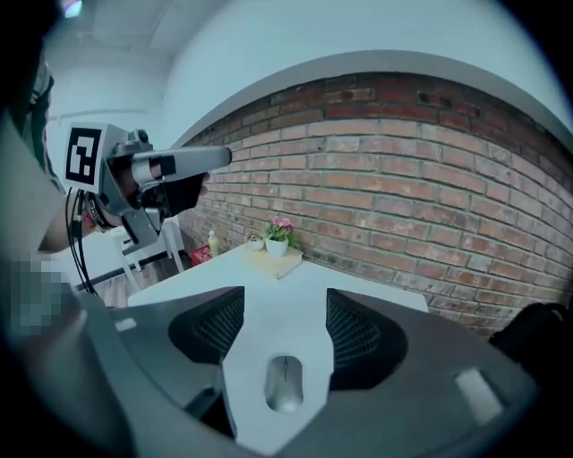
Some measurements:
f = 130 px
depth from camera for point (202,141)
It's 818 millimeters away.
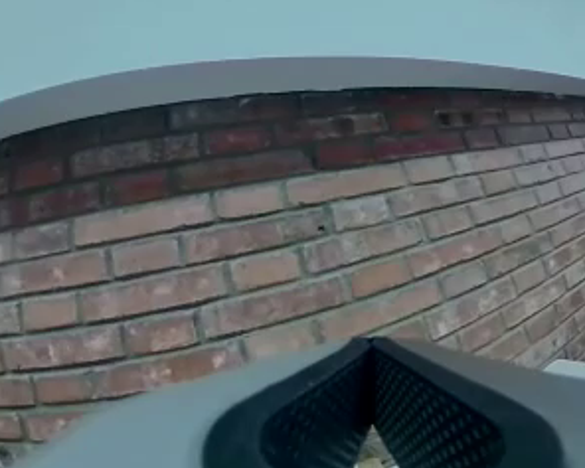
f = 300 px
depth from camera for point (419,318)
It's 497 millimeters away.
